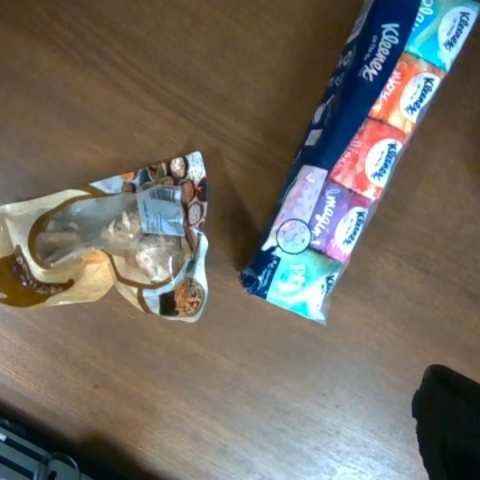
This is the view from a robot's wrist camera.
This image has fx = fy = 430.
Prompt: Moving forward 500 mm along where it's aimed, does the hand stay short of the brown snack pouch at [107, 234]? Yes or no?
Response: no

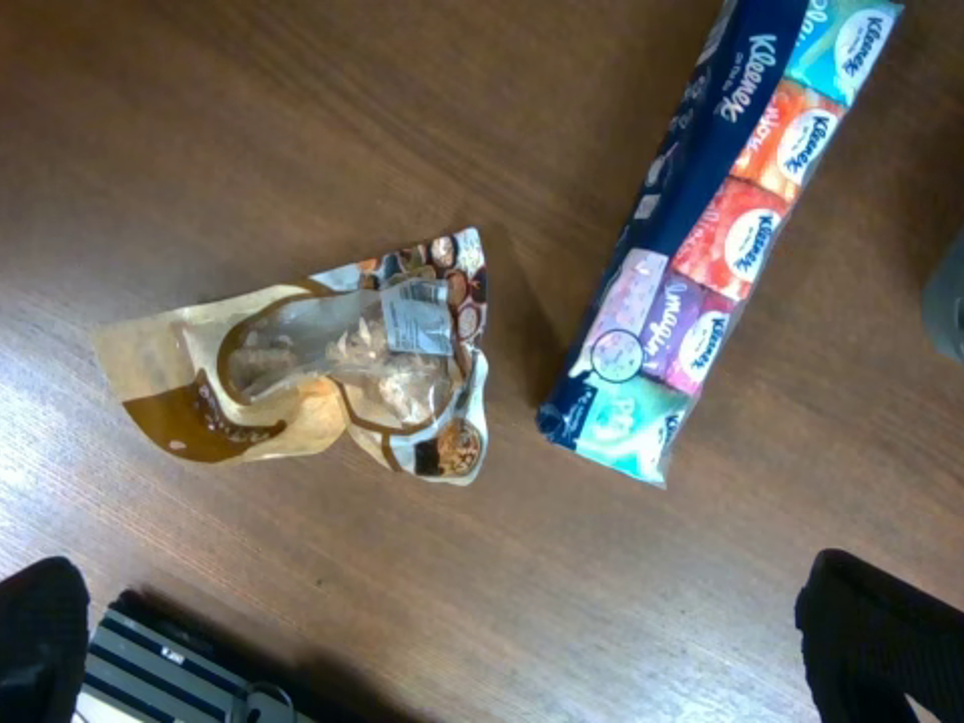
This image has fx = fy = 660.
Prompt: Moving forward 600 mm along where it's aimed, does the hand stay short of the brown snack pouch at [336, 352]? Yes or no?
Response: no

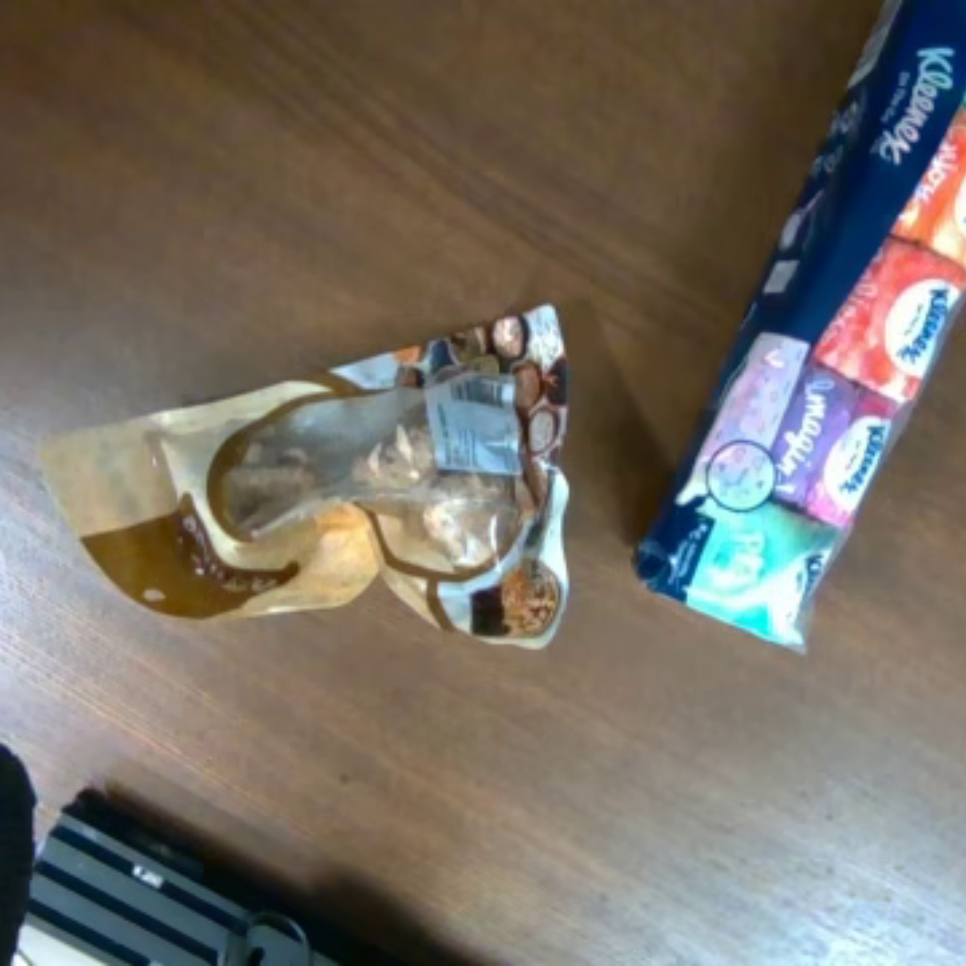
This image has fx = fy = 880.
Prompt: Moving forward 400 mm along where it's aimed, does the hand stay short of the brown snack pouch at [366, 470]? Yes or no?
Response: no

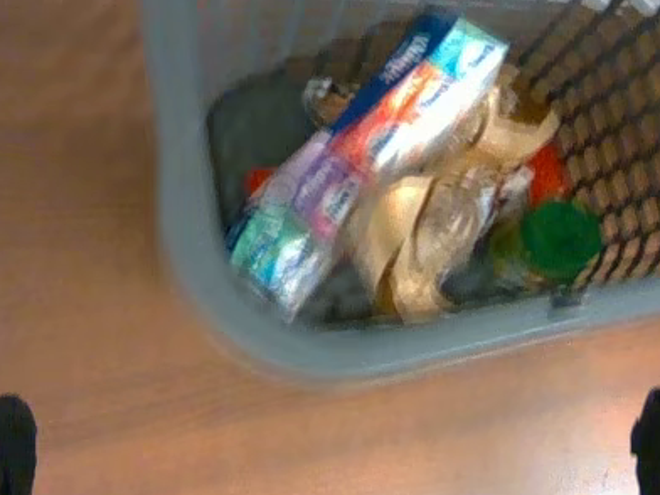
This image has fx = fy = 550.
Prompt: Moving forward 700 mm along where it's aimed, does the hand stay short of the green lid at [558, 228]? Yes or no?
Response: no

